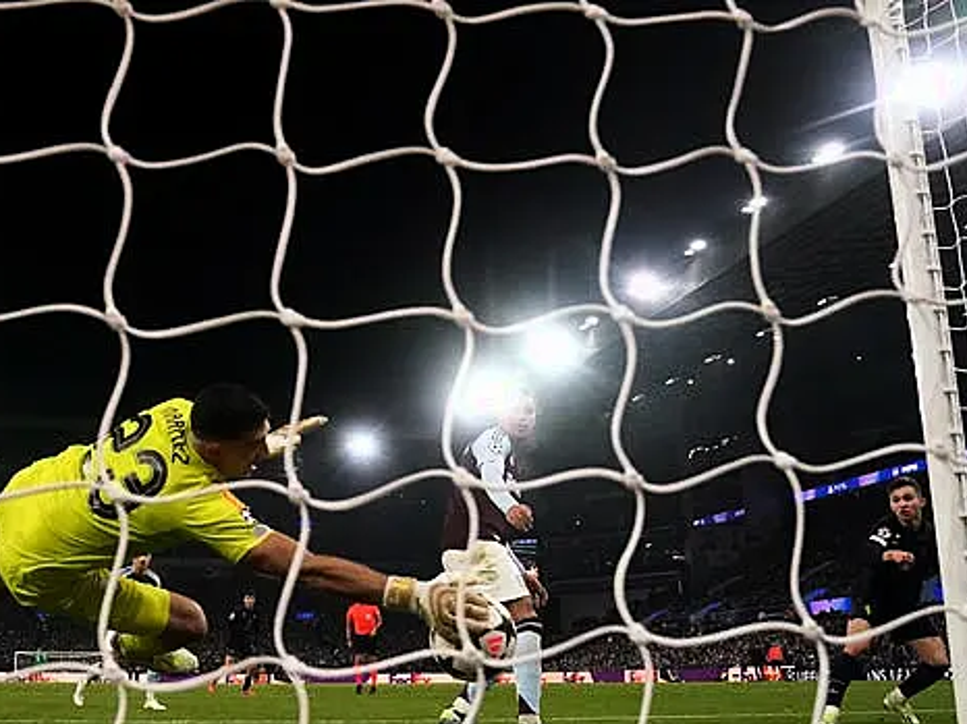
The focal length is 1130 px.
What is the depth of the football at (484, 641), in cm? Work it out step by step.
Edge pixels: (441, 668), (515, 627)
Actual size ≈ 27.8 cm
Size in pixels = sqrt((515 - 441)^2 + (668 - 627)^2) = 85 px
Distance = focal length * actual size / size in pixels = 1130 * 27.8 / 85 = 369.6 cm
